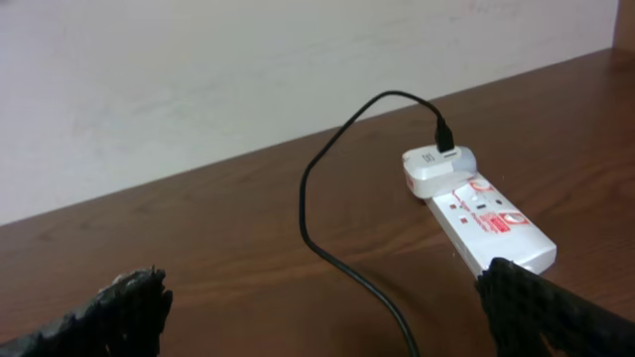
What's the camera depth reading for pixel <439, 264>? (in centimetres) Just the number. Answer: 28.1
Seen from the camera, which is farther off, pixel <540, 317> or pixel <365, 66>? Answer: pixel <365, 66>
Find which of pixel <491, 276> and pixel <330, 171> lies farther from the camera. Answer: pixel <330, 171>
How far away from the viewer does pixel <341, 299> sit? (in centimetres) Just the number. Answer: 28.0
